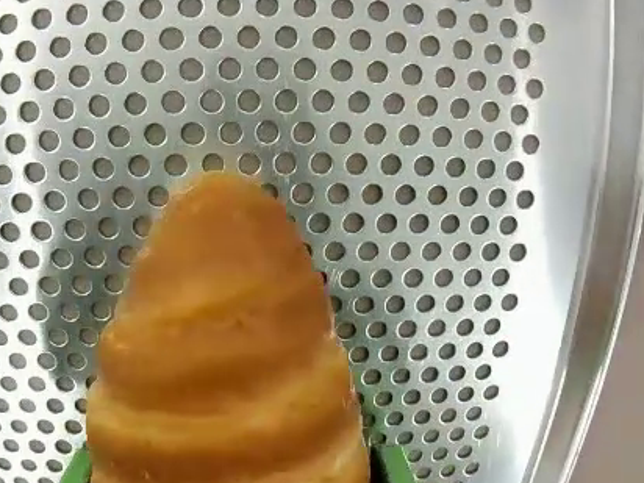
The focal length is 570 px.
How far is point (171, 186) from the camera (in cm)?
12.5
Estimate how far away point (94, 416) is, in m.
0.11
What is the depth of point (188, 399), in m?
0.10
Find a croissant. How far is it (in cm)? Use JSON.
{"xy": [230, 475], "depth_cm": 10.1}
